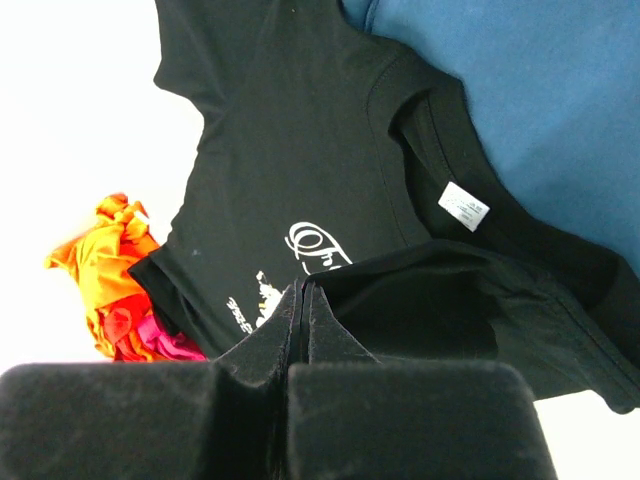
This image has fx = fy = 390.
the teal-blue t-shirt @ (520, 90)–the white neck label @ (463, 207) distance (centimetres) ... 6
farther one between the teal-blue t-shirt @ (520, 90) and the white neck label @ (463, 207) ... white neck label
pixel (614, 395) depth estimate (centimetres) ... 21
